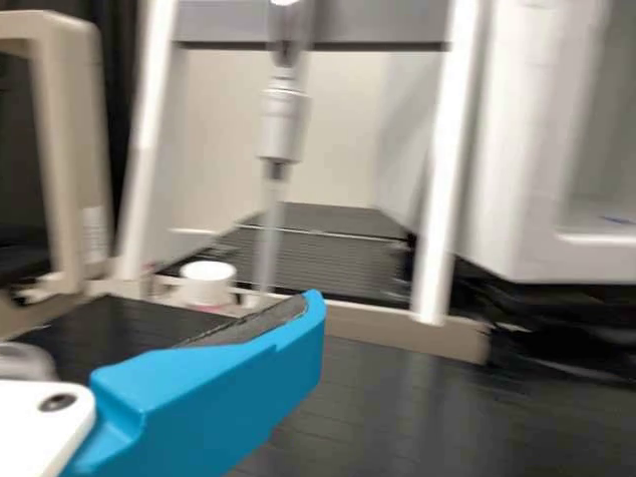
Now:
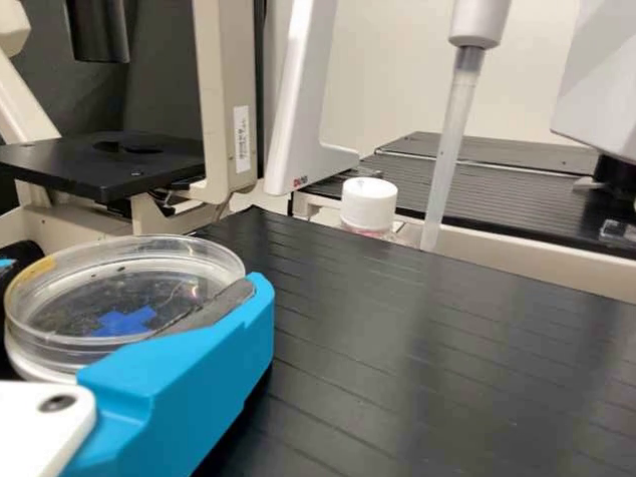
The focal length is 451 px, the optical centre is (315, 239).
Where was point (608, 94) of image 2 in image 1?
[398, 183]
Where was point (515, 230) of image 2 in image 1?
[334, 295]
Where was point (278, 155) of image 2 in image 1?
[131, 245]
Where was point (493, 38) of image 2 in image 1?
[291, 158]
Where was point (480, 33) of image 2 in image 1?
[279, 153]
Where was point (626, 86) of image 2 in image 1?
[406, 178]
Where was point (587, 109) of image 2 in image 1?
[389, 192]
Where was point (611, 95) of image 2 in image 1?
[399, 184]
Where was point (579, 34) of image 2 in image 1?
[381, 133]
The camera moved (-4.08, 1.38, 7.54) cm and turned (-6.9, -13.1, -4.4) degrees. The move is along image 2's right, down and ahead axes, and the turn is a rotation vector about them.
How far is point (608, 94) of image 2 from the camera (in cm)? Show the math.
In image 1: (398, 183)
Lens distortion: small
Corrected for the turn = (398, 183) rotated by (6.9, 13.1, 4.4) degrees = (522, 132)
Disparity in x = 522 - 608 = -86 px
Pixels from centre = 522 - 315 = 207 px
Depth = (focal length * move right - pixels from centre * move ahead) / disparity = (451 * (-4.08) - 207 * 7.54) / (-86) = (-1840.08 - 1560.78) / (-86) = -3400.86 / (-86) = 39.5 cm
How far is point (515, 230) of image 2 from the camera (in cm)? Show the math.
In image 1: (334, 295)
Lens distortion: small
Corrected for the turn = (334, 295) rotated by (6.9, 13.1, 4.4) degrees = (437, 247)
Disparity in x = 437 - 515 = -78 px
Pixels from centre = 437 - 315 = 122 px
Depth = (focal length * move right - pixels from centre * move ahead) / disparity = (451 * (-4.08) - 122 * 7.54) / (-78) = (-1840.08 - 919.88) / (-78) = -2759.96 / (-78) = 35.4 cm
